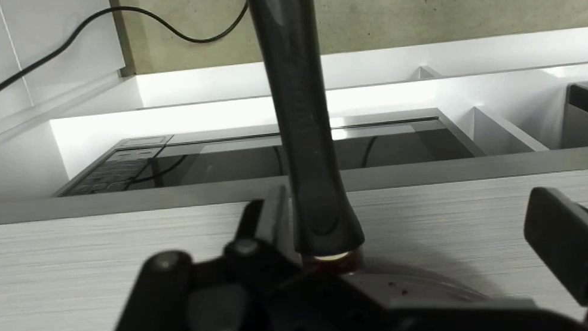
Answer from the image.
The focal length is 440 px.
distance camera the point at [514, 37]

39.5 inches

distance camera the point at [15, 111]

28.5 inches

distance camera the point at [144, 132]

29.5 inches

